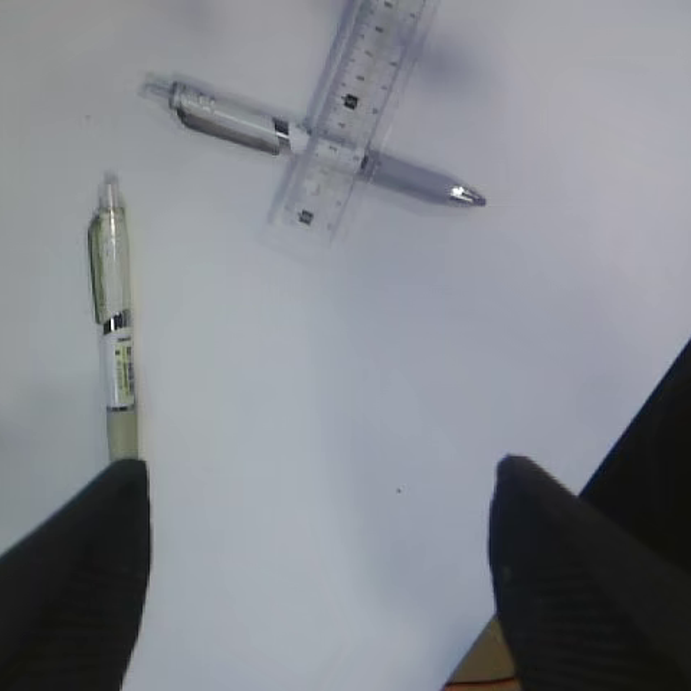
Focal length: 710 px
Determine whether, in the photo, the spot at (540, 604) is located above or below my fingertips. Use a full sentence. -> The spot at (540, 604) appears below the fingertips in the photo.
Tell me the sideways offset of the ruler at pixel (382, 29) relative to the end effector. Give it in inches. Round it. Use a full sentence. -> The lateral shift required before the jaws line up with the ruler at pixel (382, 29) is 1 inch right.
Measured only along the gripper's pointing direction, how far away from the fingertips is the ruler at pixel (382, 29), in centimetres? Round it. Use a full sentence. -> Counting only the direction the gripper points, the ruler at pixel (382, 29) is ahead of the jaw tips by 21 centimetres.
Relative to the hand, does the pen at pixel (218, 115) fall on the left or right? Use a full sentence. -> With respect to the fingers, the pen at pixel (218, 115) is located on the left.
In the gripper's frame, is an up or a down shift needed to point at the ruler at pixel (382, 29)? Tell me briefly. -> You'd move up.
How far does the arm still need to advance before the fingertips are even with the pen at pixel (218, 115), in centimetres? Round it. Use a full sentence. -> The approach-axis offset between the TCP and the pen at pixel (218, 115) is 20 centimetres.
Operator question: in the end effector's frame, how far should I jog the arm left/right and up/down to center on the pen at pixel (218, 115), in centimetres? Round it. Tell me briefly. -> The gripper should go 4 centimetres left and 5 centimetres up.
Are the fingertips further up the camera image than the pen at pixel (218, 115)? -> No.
